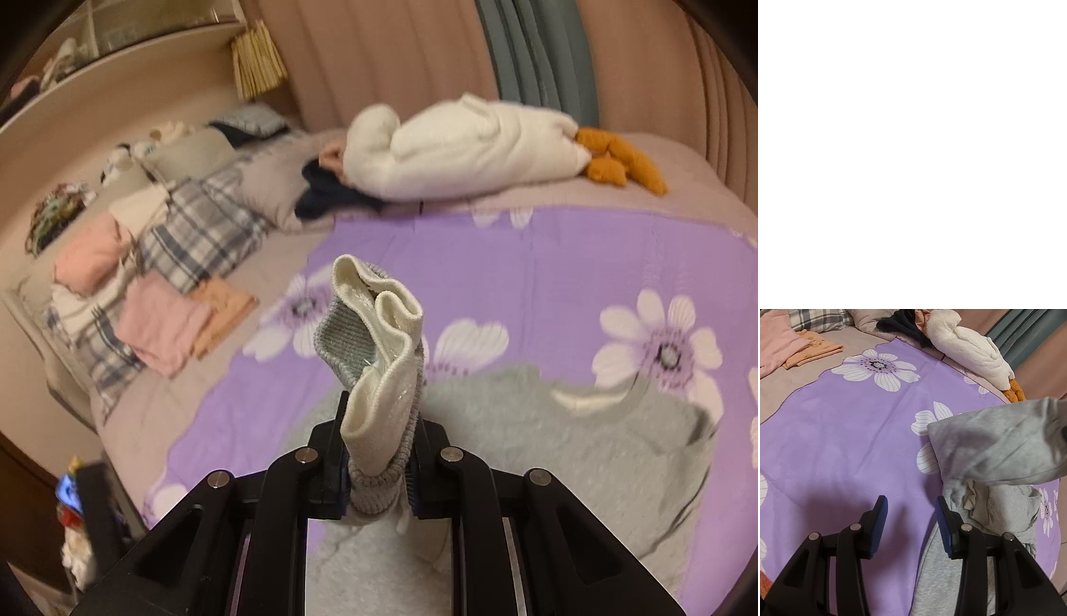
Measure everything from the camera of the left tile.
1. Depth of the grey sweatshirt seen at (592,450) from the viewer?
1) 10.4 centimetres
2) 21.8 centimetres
2)
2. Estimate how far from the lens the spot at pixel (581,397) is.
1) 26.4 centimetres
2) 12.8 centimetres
1)
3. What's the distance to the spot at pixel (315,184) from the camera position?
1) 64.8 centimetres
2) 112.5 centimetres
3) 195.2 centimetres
1)
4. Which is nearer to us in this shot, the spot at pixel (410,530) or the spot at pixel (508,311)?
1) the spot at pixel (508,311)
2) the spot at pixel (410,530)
2)
